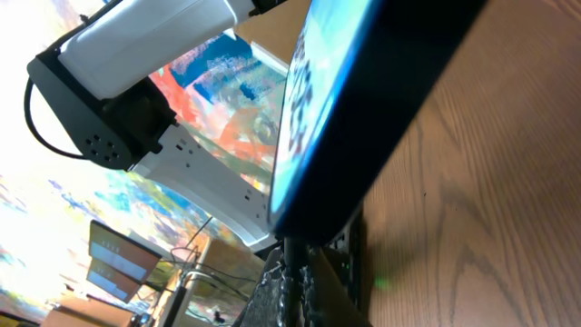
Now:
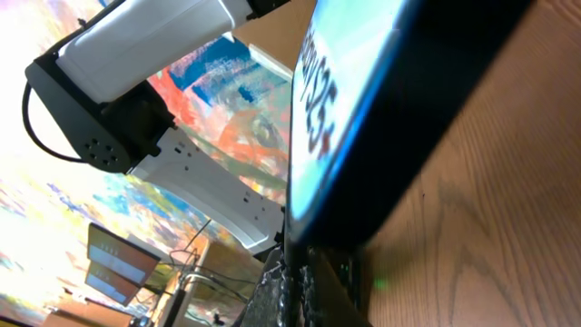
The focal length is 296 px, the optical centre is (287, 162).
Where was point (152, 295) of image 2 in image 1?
[153, 292]
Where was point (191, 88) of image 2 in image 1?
[192, 86]
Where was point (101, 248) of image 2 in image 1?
[102, 245]
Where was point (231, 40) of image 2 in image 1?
[233, 38]
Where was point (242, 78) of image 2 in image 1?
[244, 76]
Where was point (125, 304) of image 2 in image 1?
[126, 301]
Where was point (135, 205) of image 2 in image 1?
[137, 203]
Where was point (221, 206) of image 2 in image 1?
[223, 203]
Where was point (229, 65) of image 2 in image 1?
[230, 63]
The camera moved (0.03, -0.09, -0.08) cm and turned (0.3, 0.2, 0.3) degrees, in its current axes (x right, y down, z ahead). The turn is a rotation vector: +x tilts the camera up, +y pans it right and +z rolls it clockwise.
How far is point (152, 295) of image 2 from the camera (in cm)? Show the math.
In image 1: (153, 292)
Lens distortion: small
Corrected for the turn = (153, 292) rotated by (-0.3, -0.2, -0.3) degrees = (152, 295)
Parallax in x = 152 - 152 = 0 px, too small to triangulate
Depth ~ 208.5 cm
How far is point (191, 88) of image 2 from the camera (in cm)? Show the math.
In image 1: (192, 86)
Lens distortion: small
Corrected for the turn = (192, 86) rotated by (-0.3, -0.2, -0.3) degrees = (191, 88)
Parallax in x = 191 - 191 = 0 px, too small to triangulate
Depth ~ 96.9 cm
